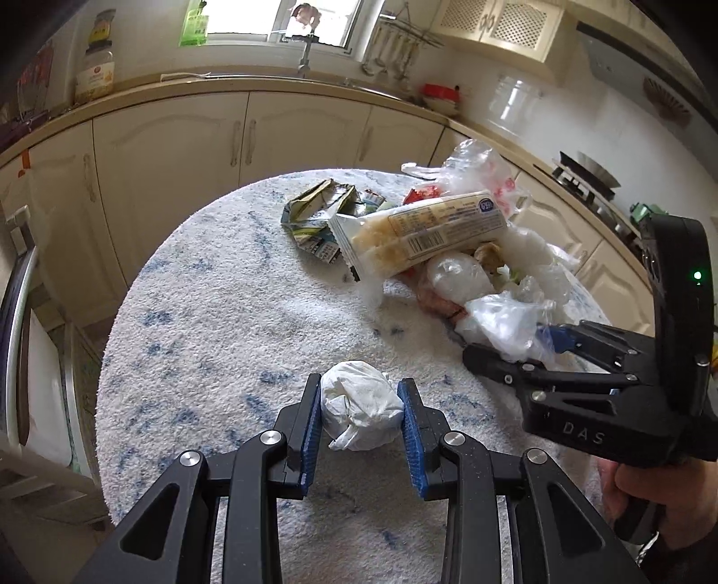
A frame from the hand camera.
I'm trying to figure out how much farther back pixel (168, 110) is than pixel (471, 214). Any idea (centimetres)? 25.2 centimeters
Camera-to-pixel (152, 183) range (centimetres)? 54.5 centimeters
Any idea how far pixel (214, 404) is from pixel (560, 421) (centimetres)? 17.2 centimeters
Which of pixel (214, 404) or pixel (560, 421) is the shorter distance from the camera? pixel (560, 421)
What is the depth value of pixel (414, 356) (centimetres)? 18.8 centimeters
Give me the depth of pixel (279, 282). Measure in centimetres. 19.8 centimeters
